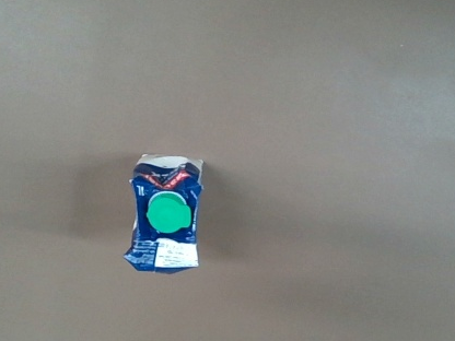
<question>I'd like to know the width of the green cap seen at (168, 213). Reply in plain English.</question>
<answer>The width across the green cap seen at (168, 213) works out to 3.3 cm.</answer>
